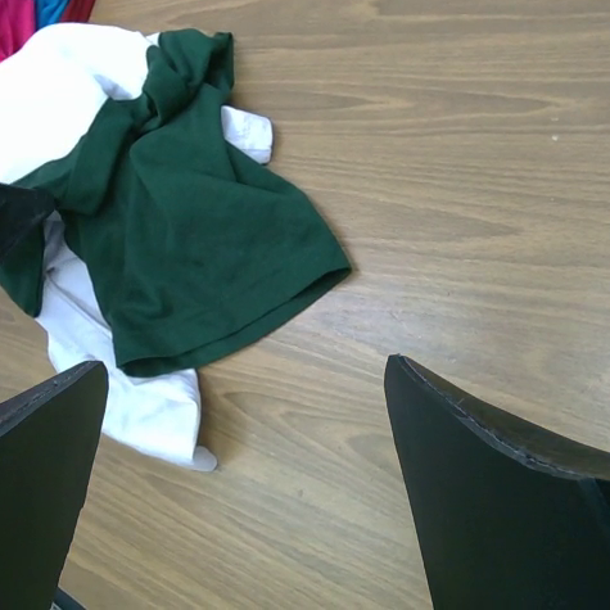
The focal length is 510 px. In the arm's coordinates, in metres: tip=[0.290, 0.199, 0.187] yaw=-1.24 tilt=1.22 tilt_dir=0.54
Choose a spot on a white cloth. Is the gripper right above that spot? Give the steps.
White cloth: at (41, 99)
Where the gripper would land: (396, 410)
Offset right in the image ≈ -0.229 m
Offset up in the image ≈ 0.241 m
Image right, in the arm's axes = (cos(yaw), sin(yaw)) = (cos(-1.24), sin(-1.24)) = (0.325, -0.946)
Image up, in the arm's axes = (-sin(yaw), cos(yaw)) = (0.946, 0.325)
Move = offset right · image right + offset up · image up = -0.229 · (0.325, -0.946) + 0.241 · (0.946, 0.325) = (0.154, 0.295) m
New position = tip + move = (0.290, 0.199) + (0.154, 0.295) = (0.444, 0.494) m
Length of the move = √(0.154² + 0.295²) = 0.333 m
Lined up (within 0.02 m)? 0.333 ≥ 0.02, so no
